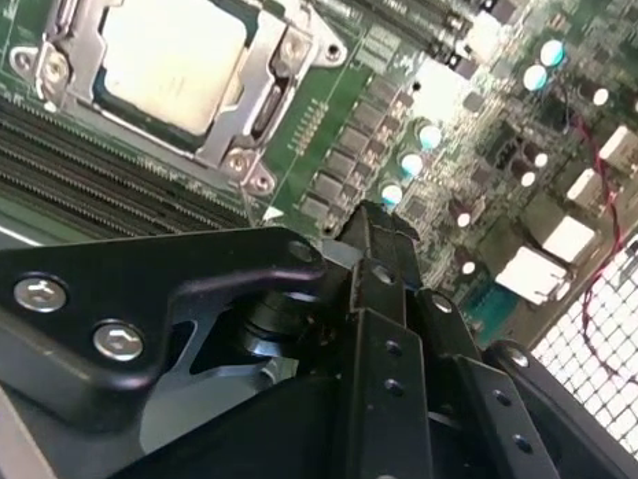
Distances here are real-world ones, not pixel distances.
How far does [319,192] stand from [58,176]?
0.10 meters

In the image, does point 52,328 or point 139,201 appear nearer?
point 52,328

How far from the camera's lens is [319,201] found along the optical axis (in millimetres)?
214

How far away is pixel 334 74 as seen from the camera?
198mm

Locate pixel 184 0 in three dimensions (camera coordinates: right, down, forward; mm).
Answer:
(-43, -77, 182)

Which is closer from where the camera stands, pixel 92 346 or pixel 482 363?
pixel 92 346

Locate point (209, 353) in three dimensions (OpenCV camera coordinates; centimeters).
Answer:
(-2.1, 2.2, 10.3)

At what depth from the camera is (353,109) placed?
0.662ft

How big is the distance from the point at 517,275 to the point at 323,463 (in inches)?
5.87

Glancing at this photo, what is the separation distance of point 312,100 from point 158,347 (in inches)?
5.79

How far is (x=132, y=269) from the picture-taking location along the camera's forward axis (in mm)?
83

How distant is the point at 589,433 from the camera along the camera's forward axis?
97 millimetres

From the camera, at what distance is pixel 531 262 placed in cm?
19.7

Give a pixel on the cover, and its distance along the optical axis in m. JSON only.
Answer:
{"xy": [281, 70], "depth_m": 0.194}

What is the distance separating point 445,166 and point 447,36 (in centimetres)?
4.8

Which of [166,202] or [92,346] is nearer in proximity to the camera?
[92,346]

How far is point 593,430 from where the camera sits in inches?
3.86

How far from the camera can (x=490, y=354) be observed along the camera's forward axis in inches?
4.41
